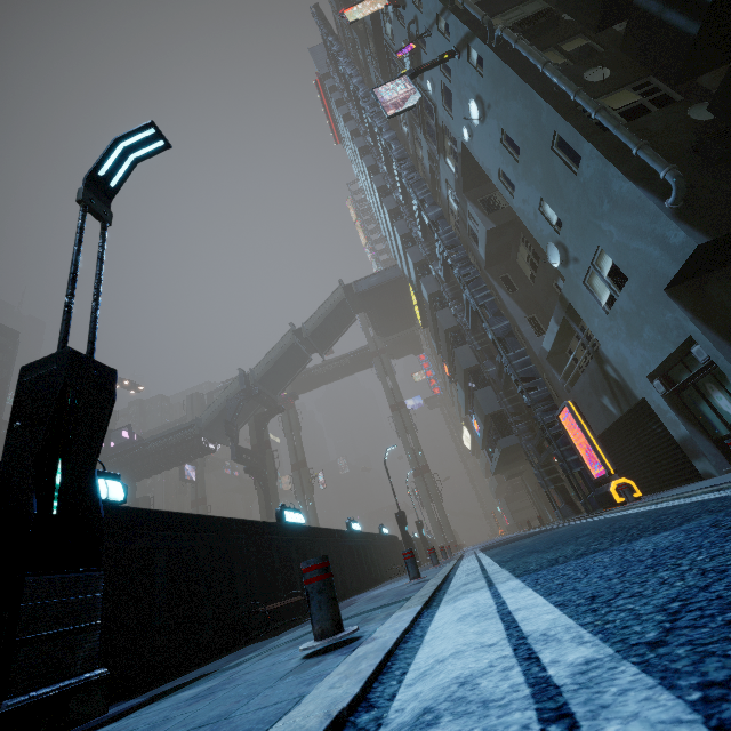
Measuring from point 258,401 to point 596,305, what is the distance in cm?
3379

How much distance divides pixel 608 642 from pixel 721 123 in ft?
40.0

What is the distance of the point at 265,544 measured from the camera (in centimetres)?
742

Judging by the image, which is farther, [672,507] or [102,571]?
[672,507]

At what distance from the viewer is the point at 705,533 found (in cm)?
231

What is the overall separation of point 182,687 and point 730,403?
37.7ft

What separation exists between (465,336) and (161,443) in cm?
3231

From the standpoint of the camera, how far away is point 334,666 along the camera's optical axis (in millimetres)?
2021

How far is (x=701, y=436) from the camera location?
945 centimetres

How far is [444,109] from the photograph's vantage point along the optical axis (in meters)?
17.5

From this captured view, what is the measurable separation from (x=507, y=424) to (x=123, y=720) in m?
20.1

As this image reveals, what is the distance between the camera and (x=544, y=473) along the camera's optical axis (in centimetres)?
1739

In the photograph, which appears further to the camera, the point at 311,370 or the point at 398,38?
the point at 311,370

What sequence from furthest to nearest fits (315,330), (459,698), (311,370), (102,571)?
1. (311,370)
2. (315,330)
3. (102,571)
4. (459,698)

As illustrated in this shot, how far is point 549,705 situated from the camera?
84 centimetres

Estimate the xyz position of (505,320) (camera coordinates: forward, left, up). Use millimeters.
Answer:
(16250, -6221, 2006)

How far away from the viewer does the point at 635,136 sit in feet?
26.3

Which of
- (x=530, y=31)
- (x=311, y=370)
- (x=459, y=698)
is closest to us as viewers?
(x=459, y=698)

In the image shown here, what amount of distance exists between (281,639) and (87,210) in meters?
6.22

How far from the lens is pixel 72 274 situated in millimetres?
4258

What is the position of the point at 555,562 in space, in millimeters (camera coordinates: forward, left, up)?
(3330, -1733, -1795)

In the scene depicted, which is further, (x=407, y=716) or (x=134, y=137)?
(x=134, y=137)

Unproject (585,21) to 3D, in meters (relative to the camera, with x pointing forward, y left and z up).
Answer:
(9.74, -5.86, 9.18)
